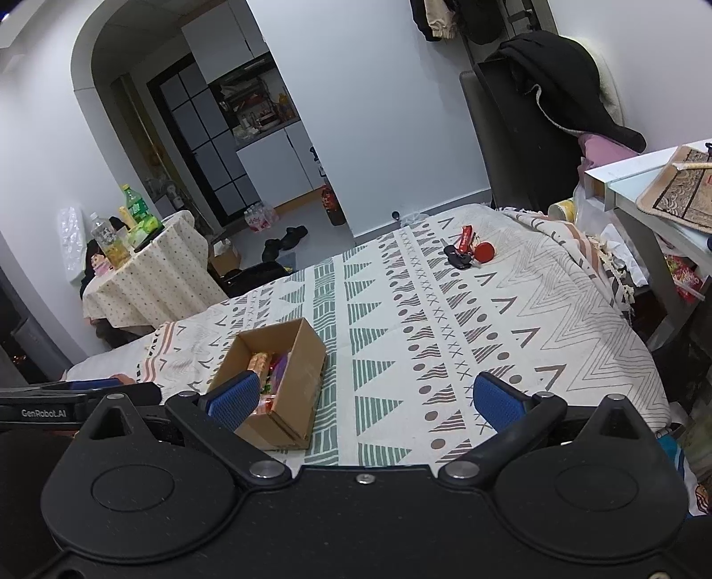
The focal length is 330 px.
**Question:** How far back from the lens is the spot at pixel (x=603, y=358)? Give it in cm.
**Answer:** Close to 34.3 cm.

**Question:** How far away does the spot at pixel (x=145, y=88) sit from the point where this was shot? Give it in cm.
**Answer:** 243.0 cm.

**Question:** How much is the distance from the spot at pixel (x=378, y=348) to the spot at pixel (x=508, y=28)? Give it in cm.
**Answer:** approx 126.1 cm

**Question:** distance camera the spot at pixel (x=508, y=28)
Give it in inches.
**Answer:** Estimated at 34.5 in.

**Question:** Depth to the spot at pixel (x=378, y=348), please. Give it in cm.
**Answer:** Roughly 56.5 cm from the viewpoint.

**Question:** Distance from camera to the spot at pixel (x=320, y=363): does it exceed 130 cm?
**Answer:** No

